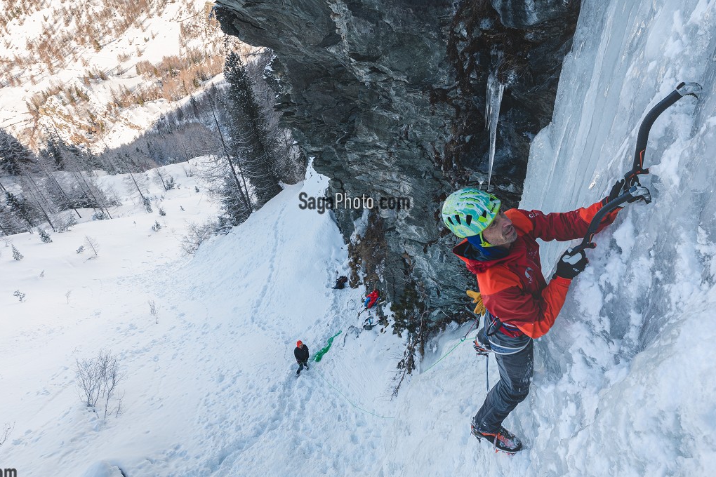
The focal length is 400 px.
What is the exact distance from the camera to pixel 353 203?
15.6m

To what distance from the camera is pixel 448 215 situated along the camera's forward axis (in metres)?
3.91

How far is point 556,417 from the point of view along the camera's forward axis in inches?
168

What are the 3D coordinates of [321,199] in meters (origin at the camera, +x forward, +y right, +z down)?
(19.80, -1.84, -2.03)

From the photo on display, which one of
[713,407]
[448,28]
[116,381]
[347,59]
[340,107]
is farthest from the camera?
[116,381]

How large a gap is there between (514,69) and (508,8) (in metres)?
1.01

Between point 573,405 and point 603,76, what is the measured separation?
3585 mm

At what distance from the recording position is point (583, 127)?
4.85 metres

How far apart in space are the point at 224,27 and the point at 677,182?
10.3 meters

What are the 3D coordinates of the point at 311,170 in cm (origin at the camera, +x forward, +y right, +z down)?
(2428, -293, -428)

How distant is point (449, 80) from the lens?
740cm

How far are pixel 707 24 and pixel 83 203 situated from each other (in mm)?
64341

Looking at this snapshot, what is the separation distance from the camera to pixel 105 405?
13.2 metres

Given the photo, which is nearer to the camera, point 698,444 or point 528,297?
point 698,444

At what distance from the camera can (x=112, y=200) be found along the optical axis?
5640 centimetres

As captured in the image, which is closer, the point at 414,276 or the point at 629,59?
the point at 629,59

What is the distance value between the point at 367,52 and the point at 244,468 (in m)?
10.9

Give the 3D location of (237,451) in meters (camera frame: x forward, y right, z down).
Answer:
(11.65, -3.39, 5.90)

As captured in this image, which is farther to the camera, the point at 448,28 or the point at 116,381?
the point at 116,381

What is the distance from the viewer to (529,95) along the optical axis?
6.58 m

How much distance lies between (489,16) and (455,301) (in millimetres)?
6903

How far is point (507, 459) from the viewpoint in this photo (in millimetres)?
5066

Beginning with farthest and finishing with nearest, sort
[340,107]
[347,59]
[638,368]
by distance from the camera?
[340,107]
[347,59]
[638,368]
